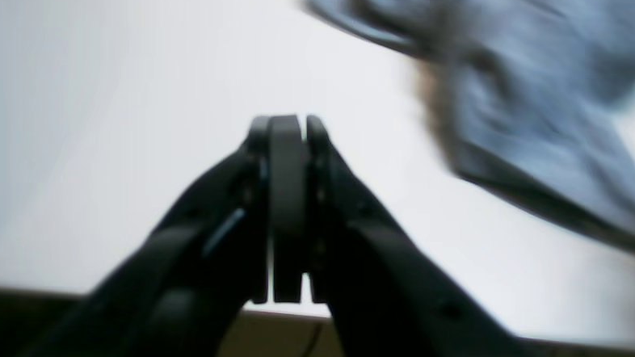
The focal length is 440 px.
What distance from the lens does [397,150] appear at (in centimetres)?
28.2

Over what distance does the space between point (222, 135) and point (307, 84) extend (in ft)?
0.23

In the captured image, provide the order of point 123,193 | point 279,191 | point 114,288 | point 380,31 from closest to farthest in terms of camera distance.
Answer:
1. point 114,288
2. point 279,191
3. point 123,193
4. point 380,31

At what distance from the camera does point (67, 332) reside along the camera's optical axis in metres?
0.06

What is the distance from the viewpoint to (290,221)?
97 mm

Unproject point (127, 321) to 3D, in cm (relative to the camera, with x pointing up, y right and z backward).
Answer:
(-2.0, -2.6, -5.9)

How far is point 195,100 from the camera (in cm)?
28.2

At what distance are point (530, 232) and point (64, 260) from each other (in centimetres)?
25.8

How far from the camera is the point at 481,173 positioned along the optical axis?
0.28 m

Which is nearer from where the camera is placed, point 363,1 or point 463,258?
point 463,258

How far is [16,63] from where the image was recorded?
280 mm

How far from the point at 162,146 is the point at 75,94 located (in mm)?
72

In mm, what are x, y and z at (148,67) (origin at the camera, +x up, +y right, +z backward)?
(77, -117, -293)

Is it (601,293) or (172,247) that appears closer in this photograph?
(172,247)

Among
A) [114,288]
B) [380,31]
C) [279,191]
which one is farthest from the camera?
[380,31]

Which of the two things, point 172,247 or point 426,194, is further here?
point 426,194

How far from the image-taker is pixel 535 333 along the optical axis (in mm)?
236

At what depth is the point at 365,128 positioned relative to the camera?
0.945 feet

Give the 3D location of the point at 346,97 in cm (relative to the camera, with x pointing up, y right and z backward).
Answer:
(5.5, 1.9, -29.9)

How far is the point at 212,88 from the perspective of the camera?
29.0cm

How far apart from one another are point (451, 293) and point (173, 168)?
0.703ft

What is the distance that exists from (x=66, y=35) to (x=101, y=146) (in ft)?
0.36

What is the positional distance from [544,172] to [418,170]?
0.245 ft
